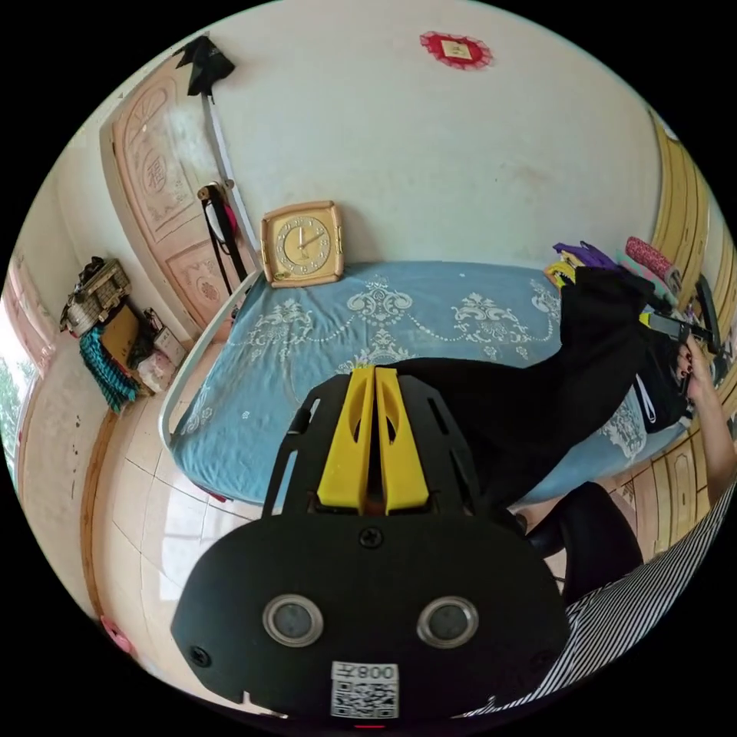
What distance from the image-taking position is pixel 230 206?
33.56 inches

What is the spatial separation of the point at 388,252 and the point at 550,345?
3.160 ft

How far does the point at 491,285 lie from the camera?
0.961m

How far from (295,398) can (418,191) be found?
111.8 centimetres

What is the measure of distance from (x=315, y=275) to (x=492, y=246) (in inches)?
40.82

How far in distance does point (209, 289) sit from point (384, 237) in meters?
1.463

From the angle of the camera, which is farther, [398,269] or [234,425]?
[398,269]

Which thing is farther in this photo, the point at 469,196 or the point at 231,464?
the point at 469,196

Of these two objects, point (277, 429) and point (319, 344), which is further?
point (319, 344)

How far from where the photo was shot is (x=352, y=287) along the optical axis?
40.72 inches

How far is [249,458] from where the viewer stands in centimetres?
56.1

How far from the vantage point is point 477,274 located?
3.365 ft

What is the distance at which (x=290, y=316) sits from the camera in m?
0.949

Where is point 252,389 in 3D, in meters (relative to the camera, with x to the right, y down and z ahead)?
(-0.431, 0.055, 0.717)

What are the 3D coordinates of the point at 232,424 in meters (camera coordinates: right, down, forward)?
(-0.470, 0.168, 0.635)

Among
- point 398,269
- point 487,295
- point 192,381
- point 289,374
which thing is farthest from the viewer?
point 192,381

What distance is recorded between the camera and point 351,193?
34.01 inches

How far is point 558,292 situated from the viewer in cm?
91.5

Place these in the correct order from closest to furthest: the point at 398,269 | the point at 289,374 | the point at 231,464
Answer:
the point at 231,464 < the point at 289,374 < the point at 398,269

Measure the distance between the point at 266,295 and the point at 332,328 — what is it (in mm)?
542

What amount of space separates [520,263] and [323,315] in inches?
49.17

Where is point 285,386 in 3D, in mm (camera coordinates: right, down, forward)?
(-296, 41, 713)

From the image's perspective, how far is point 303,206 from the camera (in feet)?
2.902
